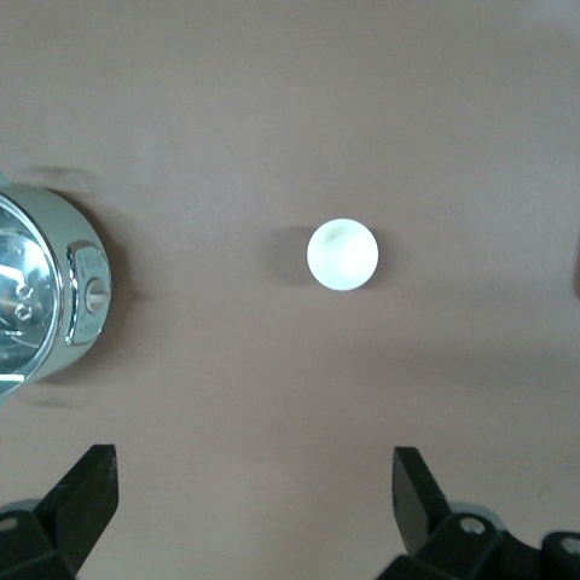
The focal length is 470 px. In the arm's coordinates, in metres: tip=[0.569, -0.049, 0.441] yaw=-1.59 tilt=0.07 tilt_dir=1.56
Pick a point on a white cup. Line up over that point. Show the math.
White cup: pixel (343, 254)
Spot straight below the gripper: (302, 312)
Offset right in the image ≈ 0.051 m
Offset up in the image ≈ 0.074 m
Image right, in the arm's axes = (cos(yaw), sin(yaw)) = (cos(-1.59), sin(-1.59)) = (-0.019, -1.000)
Image up, in the arm's axes = (-sin(yaw), cos(yaw)) = (1.000, -0.019)
Move = offset right × image right + offset up × image up = 0.051 × (-0.019, -1.000) + 0.074 × (1.000, -0.019) = (0.073, -0.052) m
Goal = tip + move = (0.569, -0.049) + (0.073, -0.052) = (0.642, -0.101) m
Length of the move = √(0.073² + (-0.052)²) = 0.090 m
Lined up already (within 0.02 m)? 0.090 ≥ 0.02, so no
